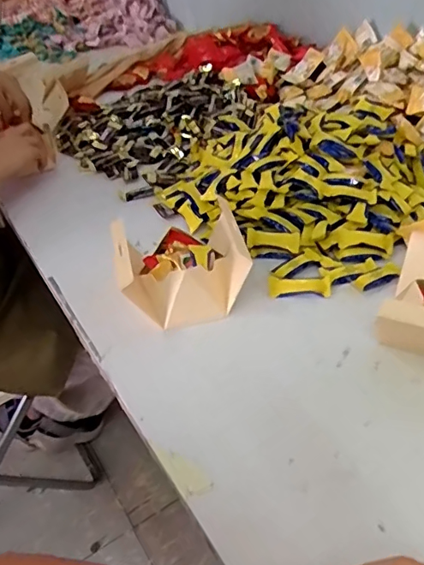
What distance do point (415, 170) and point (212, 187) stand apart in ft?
0.924

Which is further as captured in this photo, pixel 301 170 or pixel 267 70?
pixel 267 70

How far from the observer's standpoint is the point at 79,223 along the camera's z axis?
0.764m

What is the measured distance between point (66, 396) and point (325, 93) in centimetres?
81.3

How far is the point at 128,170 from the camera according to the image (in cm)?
83.2

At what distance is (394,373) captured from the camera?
0.478 meters

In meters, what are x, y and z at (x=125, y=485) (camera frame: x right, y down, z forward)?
(-0.202, 0.476, 1.177)

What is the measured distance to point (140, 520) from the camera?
3.681 ft

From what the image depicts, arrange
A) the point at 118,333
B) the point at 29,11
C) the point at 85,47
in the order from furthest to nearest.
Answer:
the point at 29,11 → the point at 85,47 → the point at 118,333

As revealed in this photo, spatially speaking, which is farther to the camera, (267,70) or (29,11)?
(29,11)

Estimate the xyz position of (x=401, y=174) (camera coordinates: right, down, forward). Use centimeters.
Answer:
(25.4, -14.5, 69.6)

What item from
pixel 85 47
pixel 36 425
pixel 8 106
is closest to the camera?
pixel 8 106

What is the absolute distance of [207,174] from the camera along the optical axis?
0.766 metres

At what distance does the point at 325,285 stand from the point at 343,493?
24.4 centimetres

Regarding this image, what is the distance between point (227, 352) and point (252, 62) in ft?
2.170

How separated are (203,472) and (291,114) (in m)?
0.568

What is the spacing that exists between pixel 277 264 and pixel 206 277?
0.105m

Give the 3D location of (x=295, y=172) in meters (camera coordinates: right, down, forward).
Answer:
(0.113, -0.149, 0.707)

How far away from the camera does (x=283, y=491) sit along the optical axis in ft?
1.312

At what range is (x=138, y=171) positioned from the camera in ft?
2.723

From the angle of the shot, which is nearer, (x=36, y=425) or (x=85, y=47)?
(x=36, y=425)

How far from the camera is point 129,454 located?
1.235 metres

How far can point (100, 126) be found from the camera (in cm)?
93.3
